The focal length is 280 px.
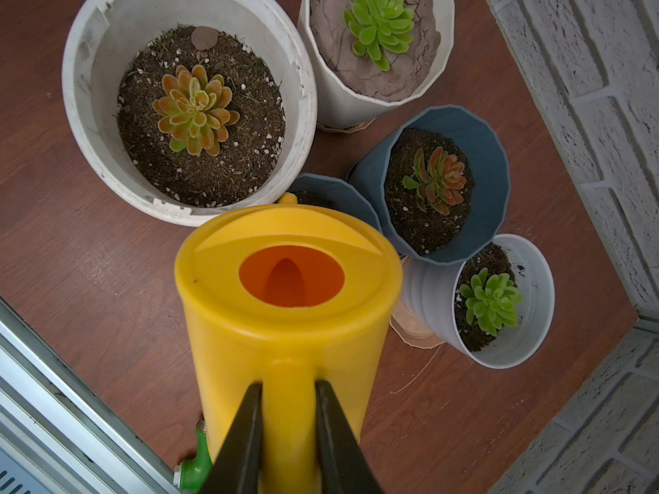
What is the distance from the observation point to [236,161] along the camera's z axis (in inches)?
9.11

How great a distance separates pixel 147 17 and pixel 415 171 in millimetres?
261

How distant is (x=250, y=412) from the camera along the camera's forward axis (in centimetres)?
6.4

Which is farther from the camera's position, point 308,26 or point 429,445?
point 429,445

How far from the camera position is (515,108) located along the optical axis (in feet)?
1.54

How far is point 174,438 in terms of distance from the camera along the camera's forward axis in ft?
1.05

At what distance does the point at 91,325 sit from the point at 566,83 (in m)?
0.72

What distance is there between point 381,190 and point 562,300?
464 millimetres

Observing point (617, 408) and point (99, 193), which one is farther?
point (617, 408)

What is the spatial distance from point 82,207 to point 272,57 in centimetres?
25.0

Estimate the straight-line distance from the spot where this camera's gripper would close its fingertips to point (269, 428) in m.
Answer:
0.03

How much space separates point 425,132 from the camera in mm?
311

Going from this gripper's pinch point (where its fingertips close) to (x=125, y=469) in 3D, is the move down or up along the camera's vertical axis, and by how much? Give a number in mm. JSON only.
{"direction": "down", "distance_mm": 200}

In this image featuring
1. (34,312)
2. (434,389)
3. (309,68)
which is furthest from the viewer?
(434,389)

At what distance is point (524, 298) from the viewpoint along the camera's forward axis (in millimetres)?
361

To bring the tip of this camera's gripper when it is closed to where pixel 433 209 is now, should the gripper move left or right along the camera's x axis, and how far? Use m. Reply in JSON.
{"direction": "right", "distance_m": 0.119}

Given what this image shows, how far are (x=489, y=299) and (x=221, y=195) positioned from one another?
295 mm

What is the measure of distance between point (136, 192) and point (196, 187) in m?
0.06

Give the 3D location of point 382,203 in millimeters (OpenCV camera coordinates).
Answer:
(44, -36, 252)

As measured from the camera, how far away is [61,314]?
266 millimetres

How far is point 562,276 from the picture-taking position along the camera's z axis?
1.731ft

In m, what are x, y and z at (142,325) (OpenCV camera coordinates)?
(-0.220, 0.087, 0.297)

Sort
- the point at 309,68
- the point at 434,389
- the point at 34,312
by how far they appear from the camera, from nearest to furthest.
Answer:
the point at 309,68 < the point at 34,312 < the point at 434,389

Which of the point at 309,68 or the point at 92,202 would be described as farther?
the point at 92,202

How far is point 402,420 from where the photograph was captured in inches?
17.38

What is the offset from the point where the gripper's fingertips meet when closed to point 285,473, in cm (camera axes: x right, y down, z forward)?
(0.4, -0.3, -3.4)

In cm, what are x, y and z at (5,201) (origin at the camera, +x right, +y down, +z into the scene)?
(-33.6, -4.3, 24.0)
